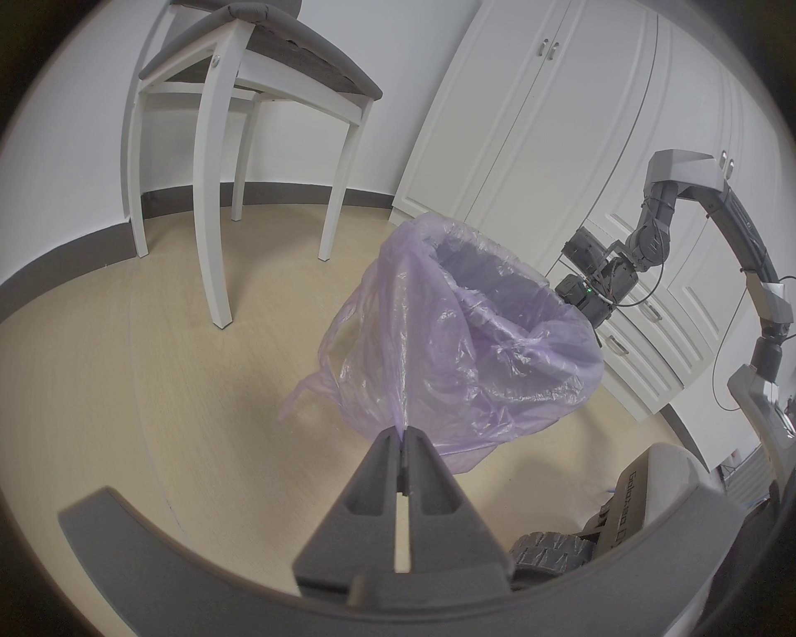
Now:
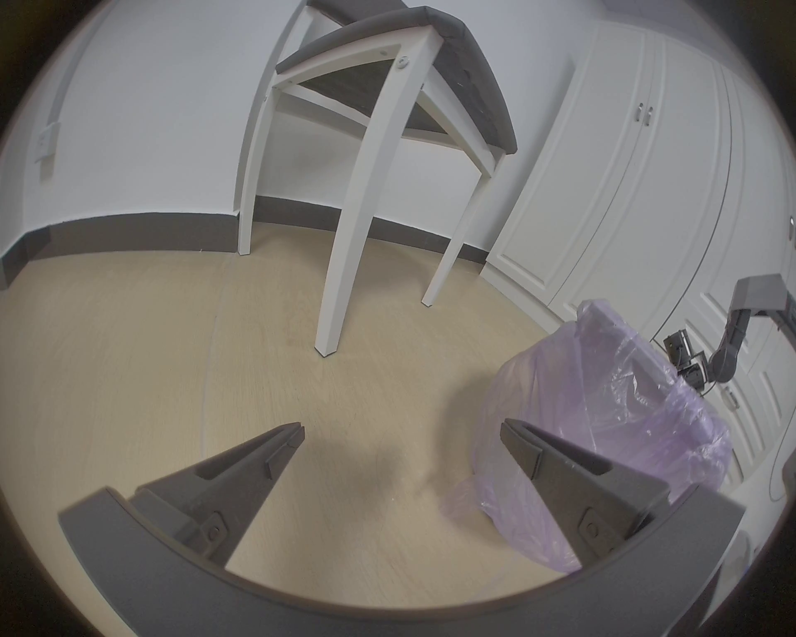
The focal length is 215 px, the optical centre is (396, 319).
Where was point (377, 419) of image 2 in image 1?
[273, 369]
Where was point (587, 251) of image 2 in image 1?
[486, 183]
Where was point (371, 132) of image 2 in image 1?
[199, 124]
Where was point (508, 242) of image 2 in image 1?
[410, 184]
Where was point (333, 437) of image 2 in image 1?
[236, 392]
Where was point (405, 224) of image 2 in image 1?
[302, 182]
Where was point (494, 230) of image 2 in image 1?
[398, 174]
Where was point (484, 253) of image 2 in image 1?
[390, 197]
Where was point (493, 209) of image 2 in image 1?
[395, 153]
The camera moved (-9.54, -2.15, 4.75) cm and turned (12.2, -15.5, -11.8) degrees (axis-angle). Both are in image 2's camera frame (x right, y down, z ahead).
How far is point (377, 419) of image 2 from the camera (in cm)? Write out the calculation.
In image 1: (273, 369)
Lens distortion: too large to triangulate
Estimated depth ≈ 26.4 cm
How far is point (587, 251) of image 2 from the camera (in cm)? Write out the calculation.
In image 1: (486, 183)
Lens distortion: too large to triangulate
Estimated depth ≈ 62.9 cm
